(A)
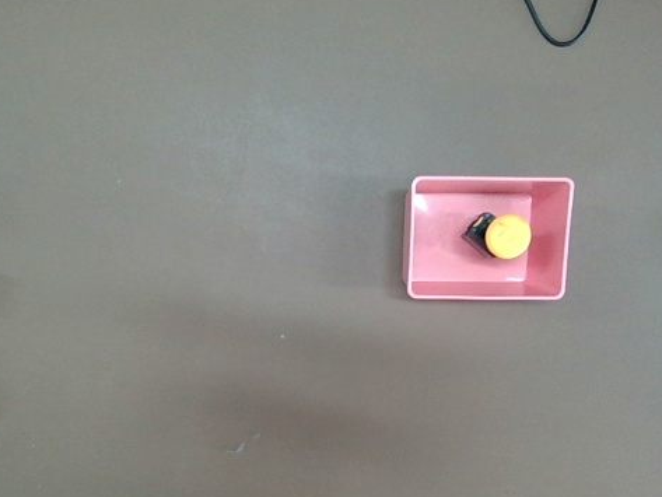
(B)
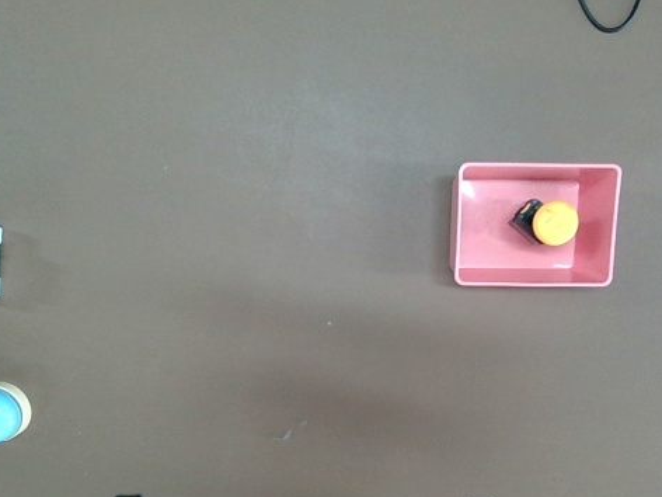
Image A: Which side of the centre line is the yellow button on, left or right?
right
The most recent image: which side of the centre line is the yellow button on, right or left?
right
